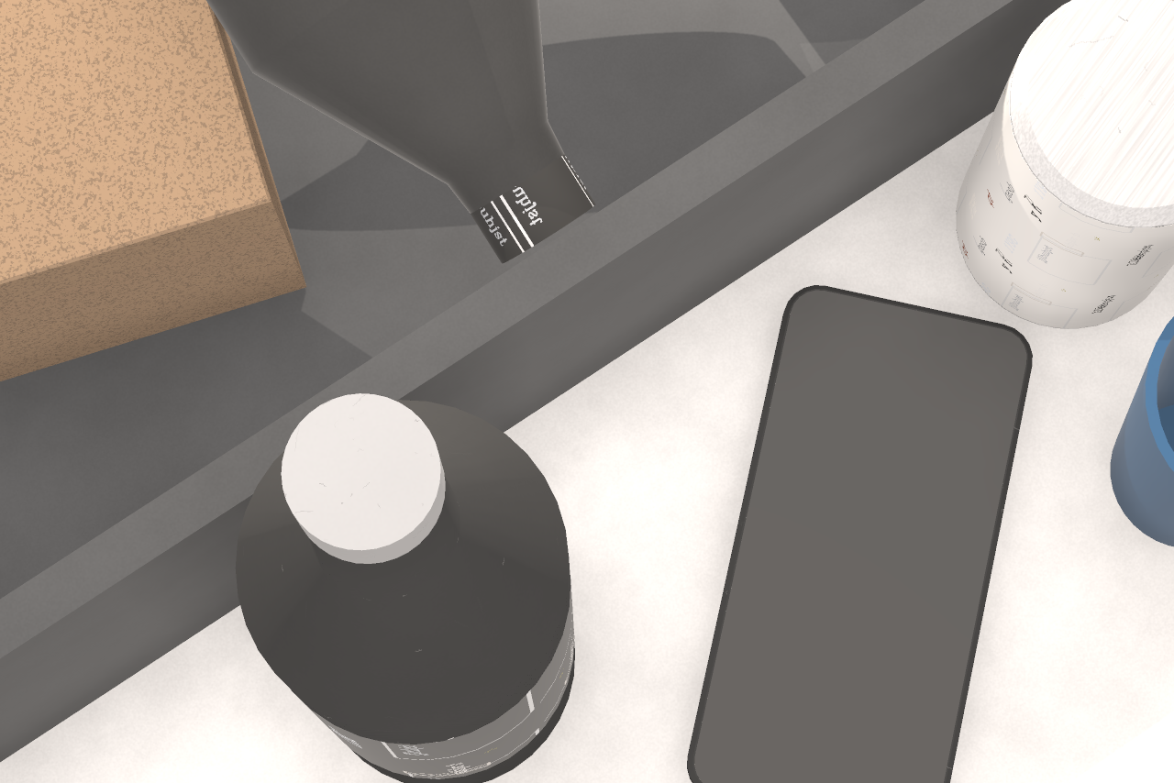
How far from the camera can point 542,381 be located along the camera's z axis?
2.653 ft

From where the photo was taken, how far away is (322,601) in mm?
601

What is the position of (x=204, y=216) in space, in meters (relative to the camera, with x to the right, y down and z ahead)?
(-0.102, -0.047, 0.752)

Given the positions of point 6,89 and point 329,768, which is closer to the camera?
point 6,89

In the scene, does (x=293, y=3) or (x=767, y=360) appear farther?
(x=767, y=360)

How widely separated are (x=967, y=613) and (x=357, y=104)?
23.5 centimetres

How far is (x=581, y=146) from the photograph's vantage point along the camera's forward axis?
33.66 inches

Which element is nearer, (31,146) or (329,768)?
(31,146)

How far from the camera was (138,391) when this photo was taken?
0.840 meters

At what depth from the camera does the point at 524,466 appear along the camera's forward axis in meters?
0.642

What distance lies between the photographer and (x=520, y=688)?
65.3 centimetres

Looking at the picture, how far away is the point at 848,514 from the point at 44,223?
0.809ft

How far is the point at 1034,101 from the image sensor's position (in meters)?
0.733

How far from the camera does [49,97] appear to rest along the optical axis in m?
0.760

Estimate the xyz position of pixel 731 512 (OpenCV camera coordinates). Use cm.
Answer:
(4.3, 3.6, 83.4)

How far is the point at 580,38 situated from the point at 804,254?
0.096 metres

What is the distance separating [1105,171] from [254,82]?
271 mm
